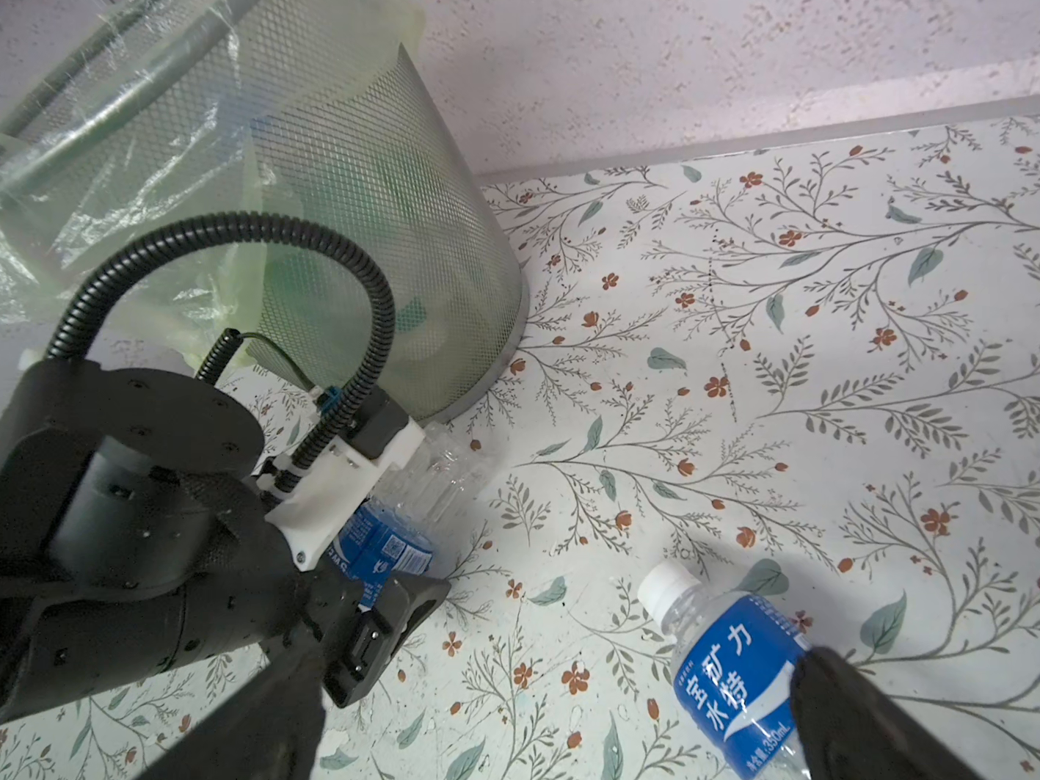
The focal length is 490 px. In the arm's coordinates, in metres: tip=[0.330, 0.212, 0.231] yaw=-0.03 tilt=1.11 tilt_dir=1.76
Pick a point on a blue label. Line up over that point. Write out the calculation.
Blue label: pixel (735, 673)
Going straight down, the gripper lands at: (713, 726)
Error right in the picture ≈ 0.014 m
Error up in the picture ≈ 0.018 m
Picture right, in the arm's axes = (cos(yaw), sin(yaw)) = (cos(-0.03), sin(-0.03)) = (1.000, -0.030)
Picture up, in the arm's axes = (-sin(yaw), cos(yaw)) = (0.030, 1.000)
Move = error right * picture right + error up * picture up = 0.014 * (1.000, -0.030) + 0.018 * (0.030, 1.000) = (0.015, 0.018) m
Target = tip + move = (0.330, 0.212) + (0.015, 0.018) = (0.345, 0.230) m
Length of the move = sqrt(0.015^2 + 0.018^2) = 0.023 m
Lined up before the move (within 0.02 m)? 0.023 >= 0.02, so no
